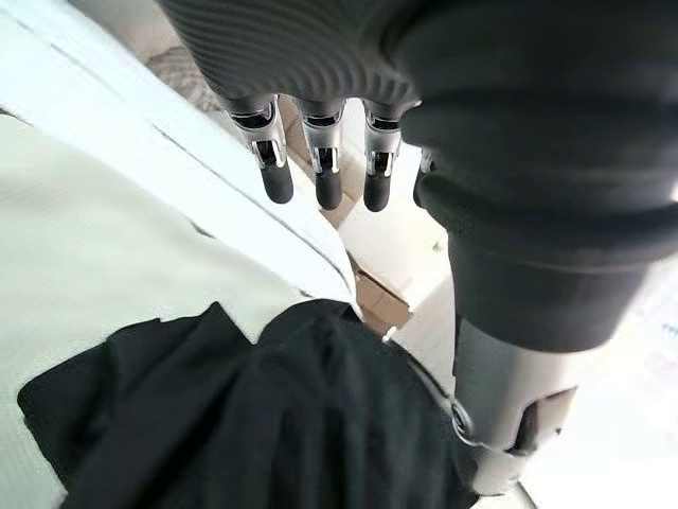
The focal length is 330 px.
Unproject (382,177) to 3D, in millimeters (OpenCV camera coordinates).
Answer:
(17, -50, 166)

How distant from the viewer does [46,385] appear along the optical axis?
0.134m

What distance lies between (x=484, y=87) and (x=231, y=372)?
0.670 ft

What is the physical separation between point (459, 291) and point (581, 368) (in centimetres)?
2.6

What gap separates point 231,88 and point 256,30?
27 mm

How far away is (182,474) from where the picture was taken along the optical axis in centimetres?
14.6

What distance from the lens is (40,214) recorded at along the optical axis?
203 millimetres

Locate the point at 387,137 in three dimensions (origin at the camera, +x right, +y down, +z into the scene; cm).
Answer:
(1.6, -5.9, 14.1)

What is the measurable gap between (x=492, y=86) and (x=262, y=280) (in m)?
0.331

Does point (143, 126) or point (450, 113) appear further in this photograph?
point (143, 126)

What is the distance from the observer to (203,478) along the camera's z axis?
149mm

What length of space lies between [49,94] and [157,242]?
9.81 inches

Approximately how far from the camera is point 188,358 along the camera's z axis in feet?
0.620

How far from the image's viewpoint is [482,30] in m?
0.045

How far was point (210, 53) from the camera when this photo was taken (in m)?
0.074

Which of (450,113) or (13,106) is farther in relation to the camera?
(13,106)

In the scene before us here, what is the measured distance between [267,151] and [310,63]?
7.7 centimetres

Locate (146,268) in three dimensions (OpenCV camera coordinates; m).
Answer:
(-0.146, -0.005, 0.236)

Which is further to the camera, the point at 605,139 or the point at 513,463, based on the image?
the point at 513,463

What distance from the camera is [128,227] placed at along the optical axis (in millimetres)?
259

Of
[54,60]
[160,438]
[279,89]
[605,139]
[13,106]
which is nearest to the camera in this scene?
[605,139]

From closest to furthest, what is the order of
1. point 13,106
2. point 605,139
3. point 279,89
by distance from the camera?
1. point 605,139
2. point 279,89
3. point 13,106

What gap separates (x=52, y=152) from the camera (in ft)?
0.868
